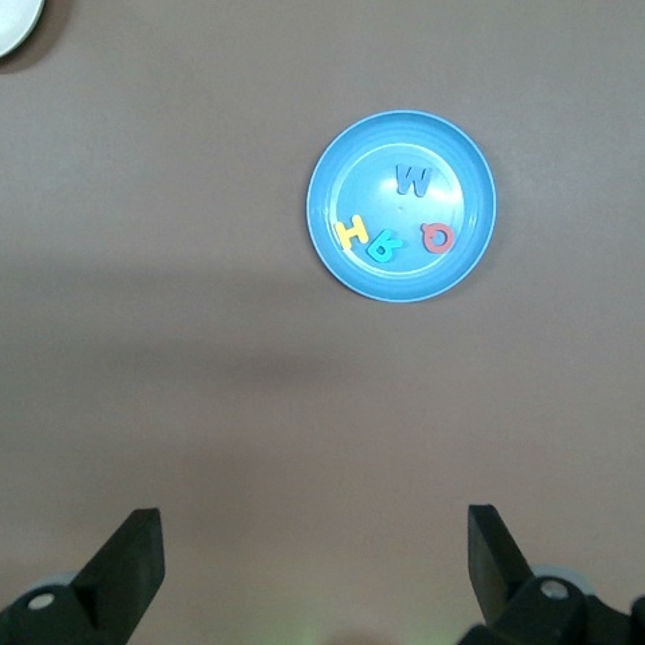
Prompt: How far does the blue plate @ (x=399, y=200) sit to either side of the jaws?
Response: 2.7 in to the right.

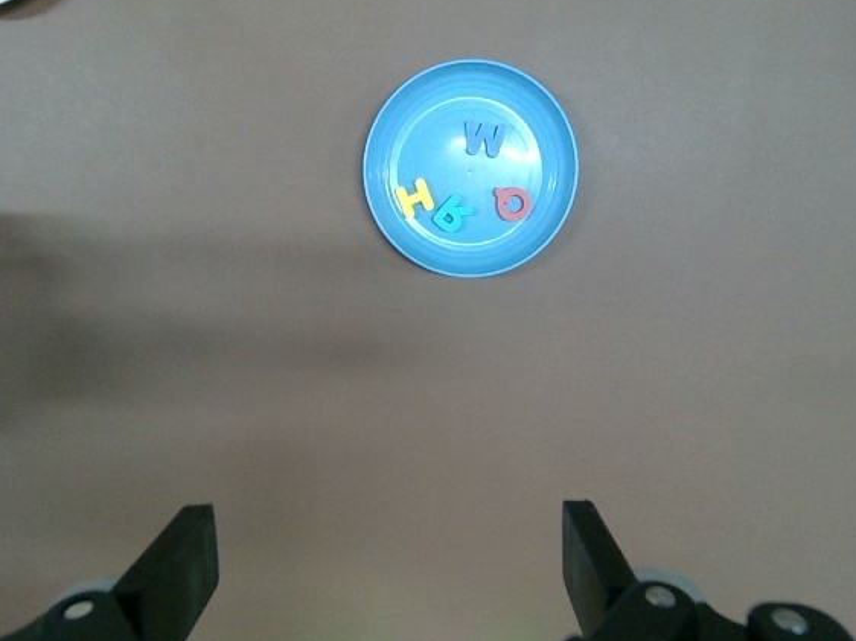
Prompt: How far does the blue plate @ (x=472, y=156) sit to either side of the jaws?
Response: 2.2 in to the right.

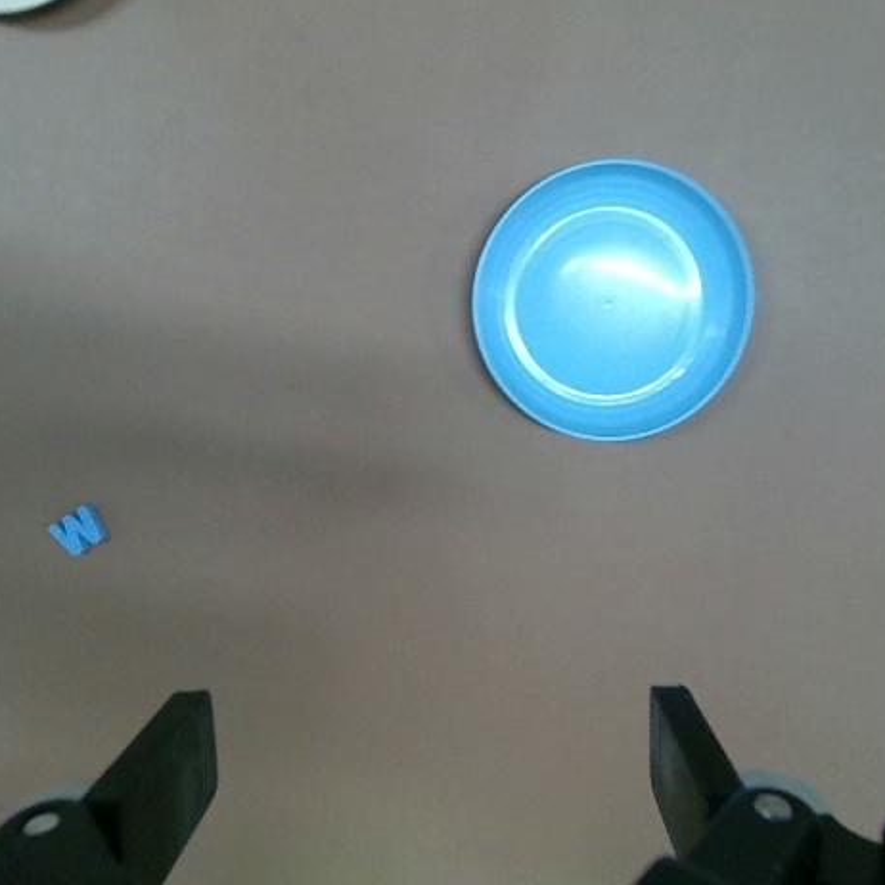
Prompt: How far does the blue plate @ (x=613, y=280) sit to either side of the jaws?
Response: 4.3 in to the right.

